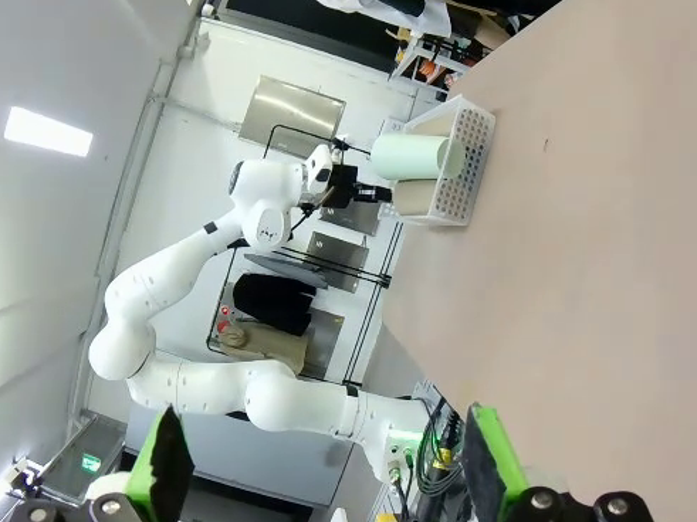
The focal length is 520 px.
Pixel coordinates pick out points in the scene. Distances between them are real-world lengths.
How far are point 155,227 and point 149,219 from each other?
8.8cm

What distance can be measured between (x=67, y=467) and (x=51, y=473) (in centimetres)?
14.4

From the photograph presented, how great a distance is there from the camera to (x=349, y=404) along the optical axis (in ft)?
3.29

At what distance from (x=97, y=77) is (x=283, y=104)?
1.80 m

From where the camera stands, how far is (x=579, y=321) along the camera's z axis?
1.437ft

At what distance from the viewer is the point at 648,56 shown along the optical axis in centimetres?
41.3

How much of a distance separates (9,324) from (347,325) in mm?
2686

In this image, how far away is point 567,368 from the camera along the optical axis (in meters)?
0.43

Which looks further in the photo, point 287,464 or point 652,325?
point 287,464

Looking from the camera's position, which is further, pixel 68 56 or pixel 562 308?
pixel 68 56

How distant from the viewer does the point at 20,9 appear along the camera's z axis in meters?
1.70

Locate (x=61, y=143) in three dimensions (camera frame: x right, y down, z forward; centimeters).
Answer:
(-161.7, -66.7, 255.4)

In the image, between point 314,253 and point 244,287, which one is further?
point 314,253

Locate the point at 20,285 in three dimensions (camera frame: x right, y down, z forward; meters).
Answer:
(-1.824, 0.141, 2.468)

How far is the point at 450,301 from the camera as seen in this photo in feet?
2.57

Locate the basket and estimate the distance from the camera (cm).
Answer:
(457, 168), 78.1 cm

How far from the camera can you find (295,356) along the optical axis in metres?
4.06

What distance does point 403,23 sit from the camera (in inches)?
92.29
